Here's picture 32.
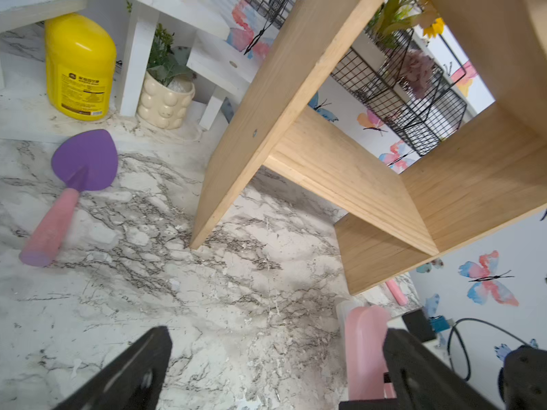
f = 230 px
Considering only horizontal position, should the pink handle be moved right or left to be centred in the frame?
right

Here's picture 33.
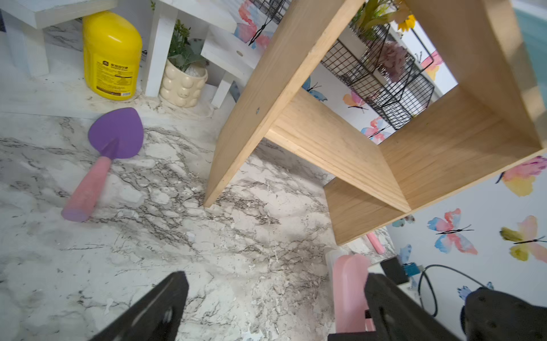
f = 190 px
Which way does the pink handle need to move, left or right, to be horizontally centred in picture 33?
right

